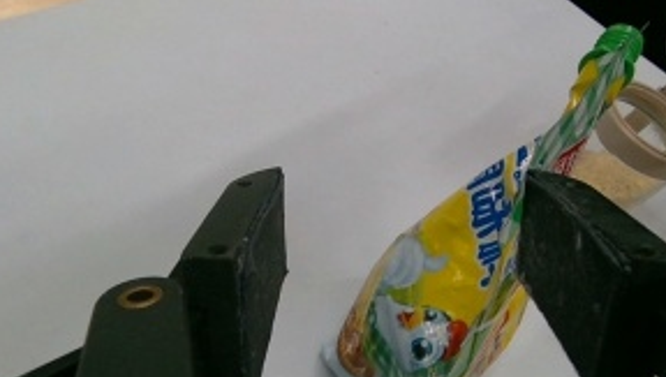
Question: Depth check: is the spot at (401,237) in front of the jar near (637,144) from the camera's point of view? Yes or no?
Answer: yes

